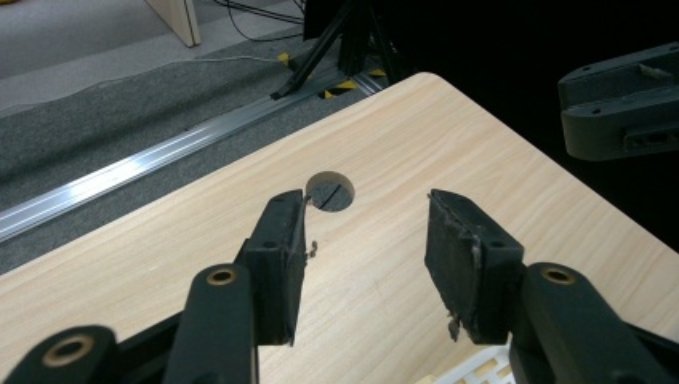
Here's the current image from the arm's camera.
The point at 76,308 is at a depth of 260 mm.
Depth comparison of the point at 31,160 and the point at 407,143: the farther is the point at 31,160.
Checking the point at 47,127 against the point at 458,232, the farther from the camera turns out to be the point at 47,127.
Relative to the camera, the point at 442,151 sits at a depth of 402 mm.
Measured from the camera, the point at 151,194 is 1049 mm away.
Taking depth into account, the point at 76,308 and the point at 407,143 are 344 mm apart.
